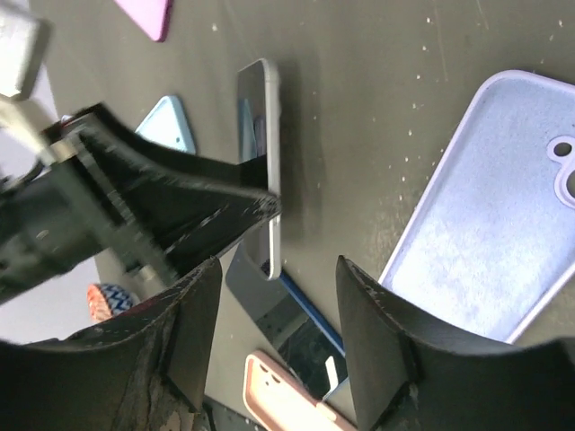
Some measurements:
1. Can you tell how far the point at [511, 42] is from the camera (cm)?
About 16.1 centimetres.
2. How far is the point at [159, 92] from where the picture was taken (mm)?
It's roughly 387 millimetres from the lens.
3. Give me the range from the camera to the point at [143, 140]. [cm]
Estimated at 24.6 centimetres.
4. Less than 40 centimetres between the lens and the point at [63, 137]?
yep
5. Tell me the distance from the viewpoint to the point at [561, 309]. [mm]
The point at [561, 309] sits about 170 millimetres away.
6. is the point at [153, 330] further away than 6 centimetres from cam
yep
